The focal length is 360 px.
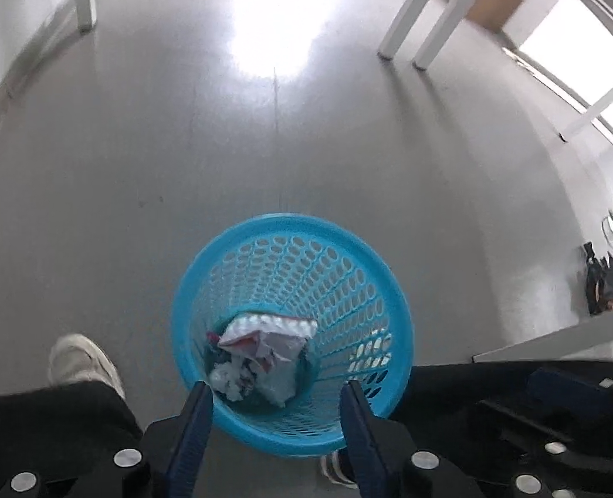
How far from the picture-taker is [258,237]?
1.367ft

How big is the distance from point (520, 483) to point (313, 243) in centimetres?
39.6

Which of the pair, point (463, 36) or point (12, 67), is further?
point (463, 36)

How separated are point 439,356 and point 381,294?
1.162 feet

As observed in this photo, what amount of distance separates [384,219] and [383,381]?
0.465 meters

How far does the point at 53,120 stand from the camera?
66.4cm

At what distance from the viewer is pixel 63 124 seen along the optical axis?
0.666 m

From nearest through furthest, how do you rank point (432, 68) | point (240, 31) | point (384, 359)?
point (384, 359) < point (240, 31) < point (432, 68)

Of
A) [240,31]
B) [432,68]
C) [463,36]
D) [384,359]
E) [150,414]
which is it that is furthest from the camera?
[463,36]

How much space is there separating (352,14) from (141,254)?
1.321 meters

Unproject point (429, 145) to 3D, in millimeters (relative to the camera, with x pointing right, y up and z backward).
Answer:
(360, 311, -986)

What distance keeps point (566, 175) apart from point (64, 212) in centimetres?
184.8

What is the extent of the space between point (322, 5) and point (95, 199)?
1227 millimetres

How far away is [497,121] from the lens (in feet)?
4.102

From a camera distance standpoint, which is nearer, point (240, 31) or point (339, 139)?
point (339, 139)

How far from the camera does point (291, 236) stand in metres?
0.433

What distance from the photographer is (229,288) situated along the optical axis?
1.628 feet

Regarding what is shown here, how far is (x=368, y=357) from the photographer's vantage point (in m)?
0.460

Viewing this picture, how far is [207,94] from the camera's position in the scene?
2.681 feet

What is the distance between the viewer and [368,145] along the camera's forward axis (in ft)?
2.929

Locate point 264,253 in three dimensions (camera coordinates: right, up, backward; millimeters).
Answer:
(-53, -6, -457)

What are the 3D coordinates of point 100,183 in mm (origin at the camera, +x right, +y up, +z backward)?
(-406, 146, -630)

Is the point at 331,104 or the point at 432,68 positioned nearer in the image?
the point at 331,104
